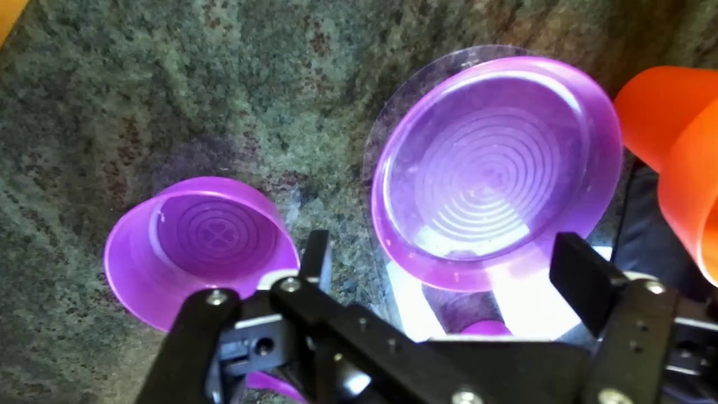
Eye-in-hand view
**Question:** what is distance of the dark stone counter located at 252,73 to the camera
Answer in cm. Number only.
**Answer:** 25.4

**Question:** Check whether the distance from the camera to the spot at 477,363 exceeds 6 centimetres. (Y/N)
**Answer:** Y

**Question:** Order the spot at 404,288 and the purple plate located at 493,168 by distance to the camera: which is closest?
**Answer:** purple plate located at 493,168

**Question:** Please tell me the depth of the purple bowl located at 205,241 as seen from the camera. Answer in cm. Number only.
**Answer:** 30.4

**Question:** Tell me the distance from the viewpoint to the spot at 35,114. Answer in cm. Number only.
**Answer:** 25.0

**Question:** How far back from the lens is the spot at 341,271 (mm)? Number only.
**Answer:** 340

